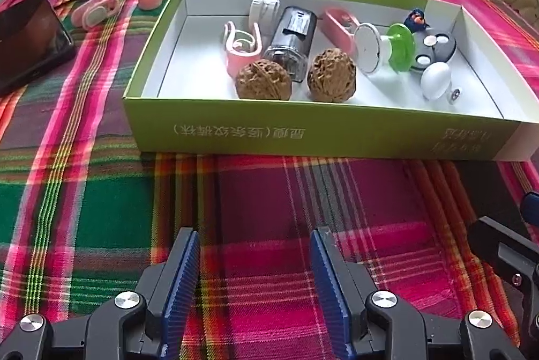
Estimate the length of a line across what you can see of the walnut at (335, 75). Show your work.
Actual size ≈ 2.6 cm
Edges: (307, 75), (355, 75)
Size in the image = 355 − 307 = 48 px
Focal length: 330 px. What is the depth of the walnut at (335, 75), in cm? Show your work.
Depth = focal length × actual size / size in the image = 330 × 2.6 / 48 = 17.9 cm
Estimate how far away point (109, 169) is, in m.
0.155
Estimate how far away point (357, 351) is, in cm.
6.5
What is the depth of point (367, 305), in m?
0.075
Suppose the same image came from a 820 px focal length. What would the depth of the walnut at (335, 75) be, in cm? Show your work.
Depth = focal length × actual size / size in the image = 820 × 2.6 / 48 = 44.4 cm
